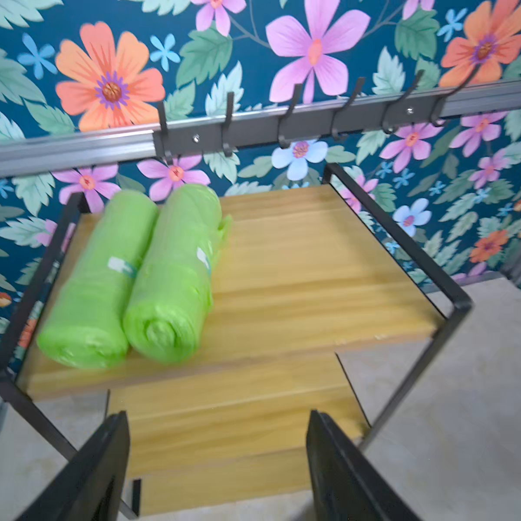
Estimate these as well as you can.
end effector to the lime green roll at pixel (171, 301) axial = 7.4 centimetres
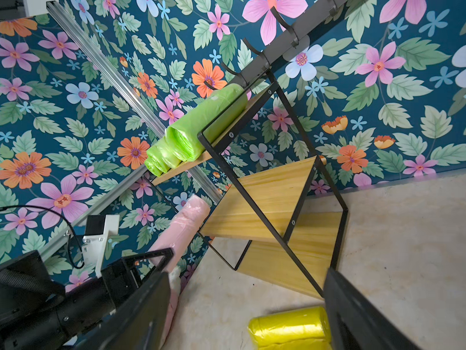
end effector to the pink trash-bag roll at pixel (176, 237) axial = 19.4 centimetres
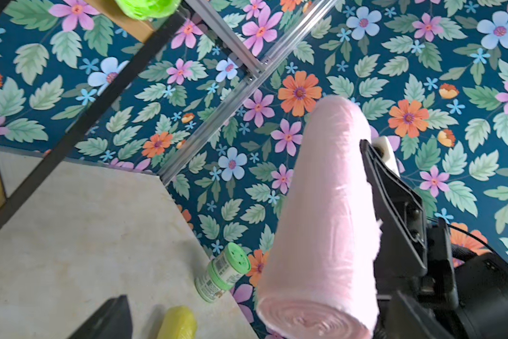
end effector to the pink roll at pixel (317, 291) axial = 2.1 centimetres
